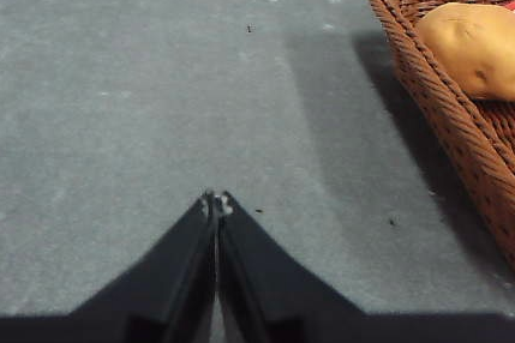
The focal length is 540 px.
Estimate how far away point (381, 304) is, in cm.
25.7
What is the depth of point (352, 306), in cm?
8.2
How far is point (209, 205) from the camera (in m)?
0.121
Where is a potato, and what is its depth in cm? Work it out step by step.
Location: (489, 48)
Endpoints: (478, 99), (483, 5)
Span in the image = sqrt((483 - 478)^2 + (99 - 5)^2) = 94 px
Actual span ≈ 6.4 cm
Distance from the camera = focal length * actual span / span in the image = 540 * 6.4 / 94 = 36.8 cm
